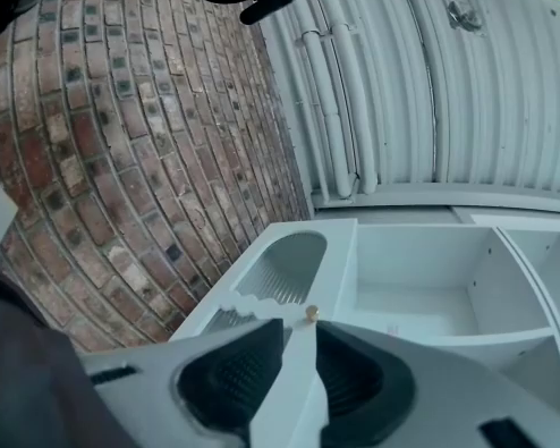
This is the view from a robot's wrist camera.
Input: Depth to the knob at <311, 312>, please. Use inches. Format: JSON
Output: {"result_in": 9.3}
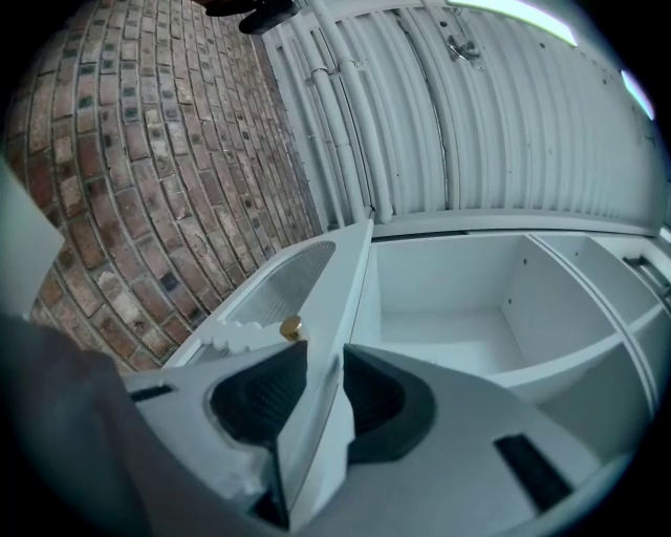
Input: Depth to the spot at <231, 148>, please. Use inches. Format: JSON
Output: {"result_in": 16.8}
